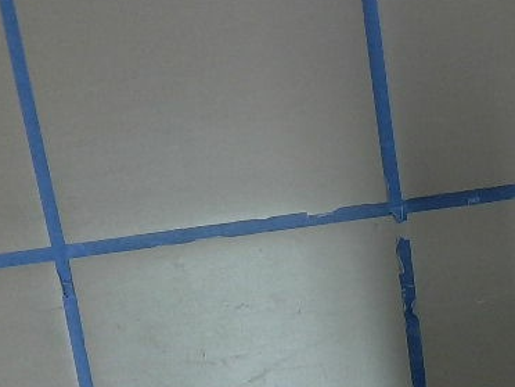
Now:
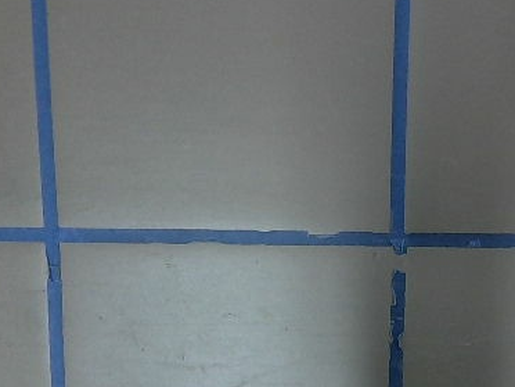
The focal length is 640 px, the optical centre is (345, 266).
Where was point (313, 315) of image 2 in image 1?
[324, 295]
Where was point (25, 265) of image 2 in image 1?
[40, 286]
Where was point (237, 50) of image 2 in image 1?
[210, 44]
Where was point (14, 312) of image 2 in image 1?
[36, 333]
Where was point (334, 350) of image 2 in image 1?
[350, 326]
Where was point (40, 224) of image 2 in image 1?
[47, 243]
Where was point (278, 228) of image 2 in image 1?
[277, 213]
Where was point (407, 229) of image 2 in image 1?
[405, 195]
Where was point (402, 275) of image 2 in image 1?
[406, 242]
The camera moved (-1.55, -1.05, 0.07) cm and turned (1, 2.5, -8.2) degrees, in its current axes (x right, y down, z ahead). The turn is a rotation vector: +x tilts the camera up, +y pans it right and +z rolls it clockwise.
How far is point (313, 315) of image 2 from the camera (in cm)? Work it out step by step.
Same point in image 1: (324, 295)
Lens distortion: small
Corrected for the turn = (324, 295) rotated by (-1, -2.5, 8.2) degrees = (291, 301)
Parallax in x = 291 - 313 = -22 px
Pixels from centre = 291 - 345 = -54 px
Depth = (focal length · move right - pixels from centre · move ahead) / parallax = (640 · (-1.55) - (-54) · 0.07) / (-22) = (-992 - (-3.78)) / (-22) = -988.22 / (-22) = 44.9 cm
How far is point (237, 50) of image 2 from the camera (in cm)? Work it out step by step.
Same point in image 1: (210, 44)
Lens distortion: small
Corrected for the turn = (210, 44) rotated by (-1, -2.5, 8.2) degrees = (214, 35)
Parallax in x = 214 - 237 = -23 px
Pixels from centre = 214 - 345 = -131 px
Depth = (focal length · move right - pixels from centre · move ahead) / parallax = (640 · (-1.55) - (-131) · 0.07) / (-23) = (-992 - (-9.17)) / (-23) = -982.83 / (-23) = 42.7 cm
